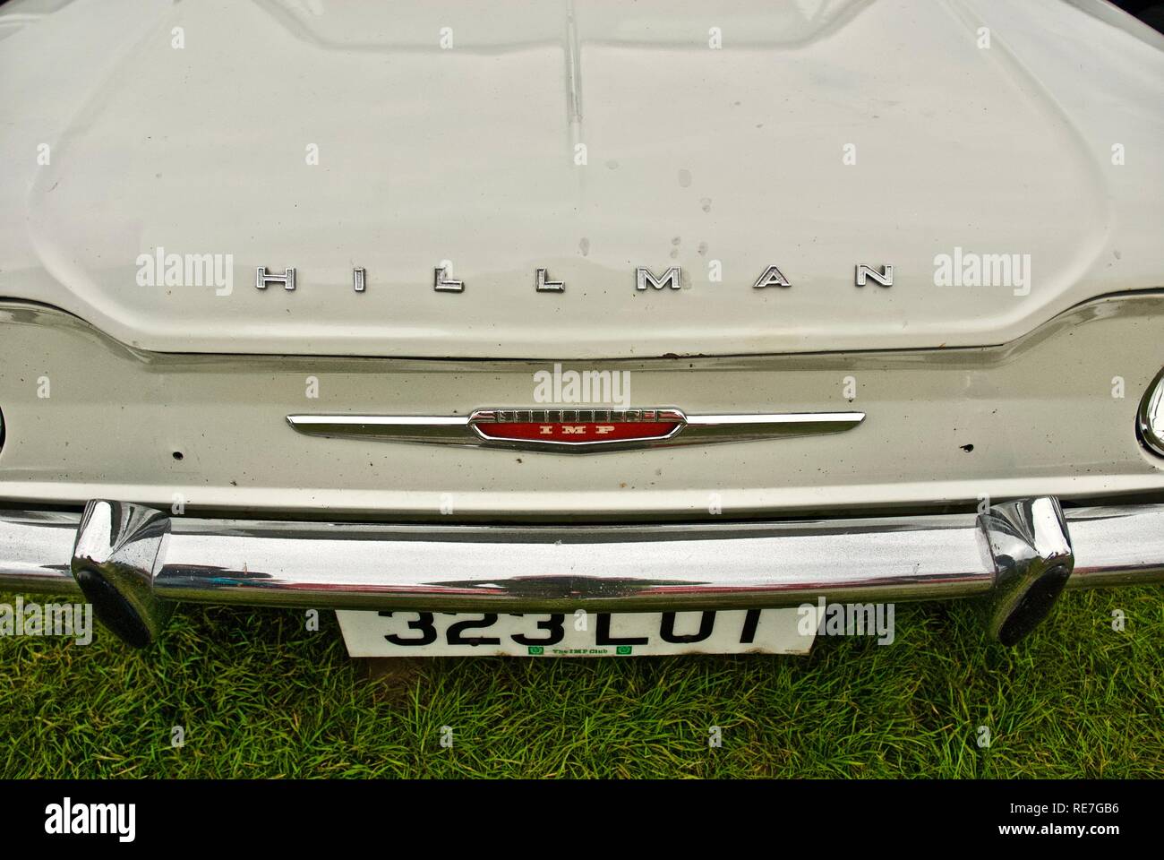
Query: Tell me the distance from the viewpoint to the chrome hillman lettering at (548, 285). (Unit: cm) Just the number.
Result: 103.2
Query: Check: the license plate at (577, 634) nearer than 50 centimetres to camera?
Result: nope
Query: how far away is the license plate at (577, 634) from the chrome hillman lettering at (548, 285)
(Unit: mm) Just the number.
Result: 395
